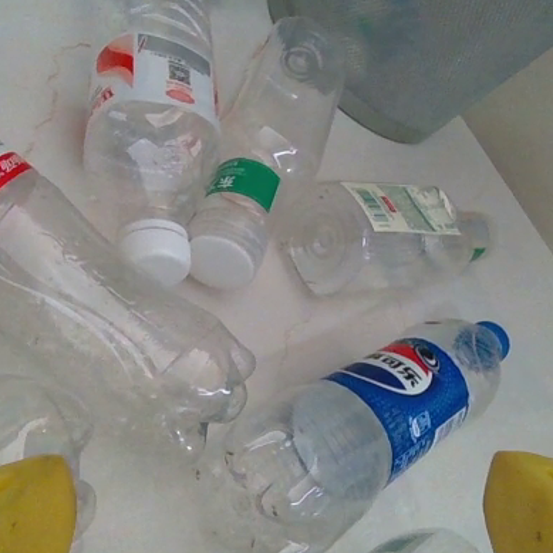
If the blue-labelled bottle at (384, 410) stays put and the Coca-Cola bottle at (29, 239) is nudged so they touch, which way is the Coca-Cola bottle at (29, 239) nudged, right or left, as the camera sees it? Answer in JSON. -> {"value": "right"}
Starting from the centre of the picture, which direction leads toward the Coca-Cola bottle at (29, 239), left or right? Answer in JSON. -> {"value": "left"}
